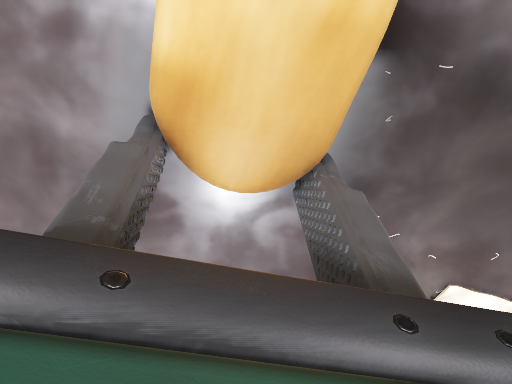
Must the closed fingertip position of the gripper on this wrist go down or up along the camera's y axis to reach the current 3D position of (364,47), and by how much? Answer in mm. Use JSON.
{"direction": "up", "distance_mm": 30}

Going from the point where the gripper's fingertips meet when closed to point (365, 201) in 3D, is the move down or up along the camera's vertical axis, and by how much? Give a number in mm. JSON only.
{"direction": "down", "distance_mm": 18}

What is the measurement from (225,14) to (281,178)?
0.06 meters

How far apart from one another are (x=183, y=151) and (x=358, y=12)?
73 mm

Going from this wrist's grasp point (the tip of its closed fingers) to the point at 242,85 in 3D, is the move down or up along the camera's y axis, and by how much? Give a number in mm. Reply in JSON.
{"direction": "up", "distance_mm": 18}

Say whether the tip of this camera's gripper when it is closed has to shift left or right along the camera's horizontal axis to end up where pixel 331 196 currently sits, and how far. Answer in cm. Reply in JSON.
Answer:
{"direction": "right", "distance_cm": 3.5}

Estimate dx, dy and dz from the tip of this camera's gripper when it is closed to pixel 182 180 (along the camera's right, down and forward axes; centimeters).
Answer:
(-2.5, 1.0, 1.1)

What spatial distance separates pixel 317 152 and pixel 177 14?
0.07m

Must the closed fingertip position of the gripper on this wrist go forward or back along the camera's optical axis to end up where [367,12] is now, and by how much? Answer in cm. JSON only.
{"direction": "back", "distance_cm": 6.6}

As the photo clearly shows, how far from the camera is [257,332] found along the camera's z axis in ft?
0.21

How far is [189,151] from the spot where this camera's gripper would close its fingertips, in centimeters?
3.8

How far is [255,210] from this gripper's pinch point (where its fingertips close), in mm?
34

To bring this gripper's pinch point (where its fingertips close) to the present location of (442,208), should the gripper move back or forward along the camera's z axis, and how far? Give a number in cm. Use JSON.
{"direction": "forward", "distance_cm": 2.3}

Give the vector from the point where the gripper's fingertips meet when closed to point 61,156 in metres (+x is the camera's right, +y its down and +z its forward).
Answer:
(-0.078, -0.001, 0.003)

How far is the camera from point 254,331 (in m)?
0.06

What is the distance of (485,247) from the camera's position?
0.22m

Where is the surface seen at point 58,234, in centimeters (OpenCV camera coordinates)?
(-4.2, 0.9, 9.0)

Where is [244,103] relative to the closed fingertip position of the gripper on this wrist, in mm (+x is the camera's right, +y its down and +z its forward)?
(6, -13, -50)

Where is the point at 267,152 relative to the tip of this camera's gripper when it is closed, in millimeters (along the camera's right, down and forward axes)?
(13, 1, -38)

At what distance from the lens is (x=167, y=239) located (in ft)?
0.71
